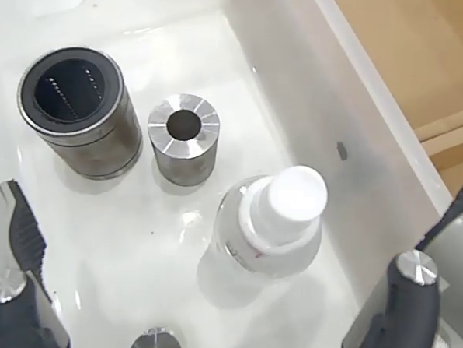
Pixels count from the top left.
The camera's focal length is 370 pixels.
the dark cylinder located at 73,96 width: 2 inches
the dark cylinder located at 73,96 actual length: 3 inches
